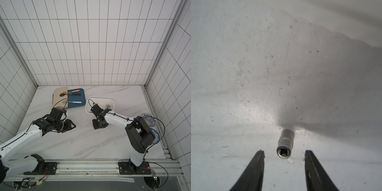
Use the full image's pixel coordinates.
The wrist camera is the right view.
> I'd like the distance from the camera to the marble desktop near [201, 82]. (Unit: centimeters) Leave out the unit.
12.5
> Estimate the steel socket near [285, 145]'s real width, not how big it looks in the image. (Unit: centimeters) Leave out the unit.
1.5
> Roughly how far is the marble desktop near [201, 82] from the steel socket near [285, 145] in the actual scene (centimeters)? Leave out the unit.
11.6
